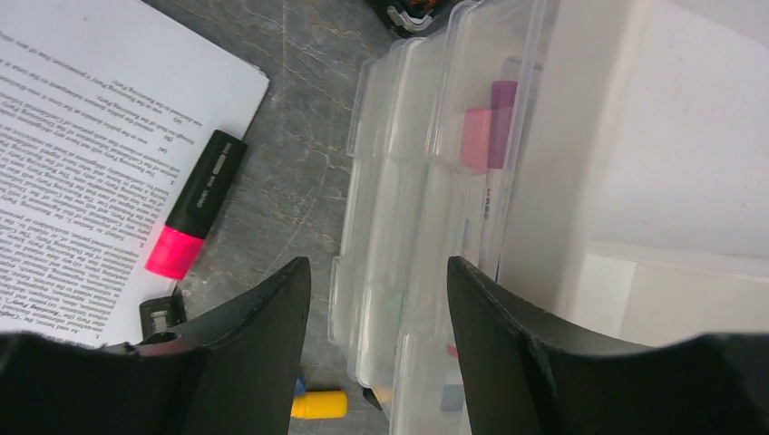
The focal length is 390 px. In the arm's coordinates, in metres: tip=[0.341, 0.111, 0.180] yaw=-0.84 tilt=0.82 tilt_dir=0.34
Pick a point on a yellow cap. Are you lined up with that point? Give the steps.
Yellow cap: pixel (316, 405)
Going straight down, the gripper lands at: (298, 210)
Offset right in the image ≈ 0.005 m
Offset up in the image ≈ -0.160 m
Image right, in the arm's axes = (cos(yaw), sin(yaw)) = (cos(-0.84), sin(-0.84)) = (0.667, -0.745)
Image up, in the arm's axes = (-sin(yaw), cos(yaw)) = (0.745, 0.667)
Move = offset right × image right + offset up × image up = 0.005 × (0.667, -0.745) + (-0.160) × (0.745, 0.667) = (-0.116, -0.110) m
Goal = tip + move = (0.341, 0.111) + (-0.116, -0.110) = (0.225, 0.001) m
Length of the move = √((-0.116)² + (-0.110)²) = 0.160 m
Lined up (within 0.02 m)? 0.160 ≥ 0.02, so no
